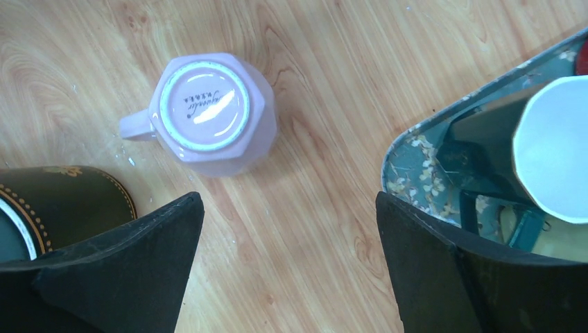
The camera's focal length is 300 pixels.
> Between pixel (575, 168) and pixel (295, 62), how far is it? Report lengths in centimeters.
20.9
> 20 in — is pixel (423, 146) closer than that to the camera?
Yep.
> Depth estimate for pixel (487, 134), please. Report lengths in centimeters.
19.3
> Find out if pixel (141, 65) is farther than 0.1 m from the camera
Yep.
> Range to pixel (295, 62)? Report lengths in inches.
10.6
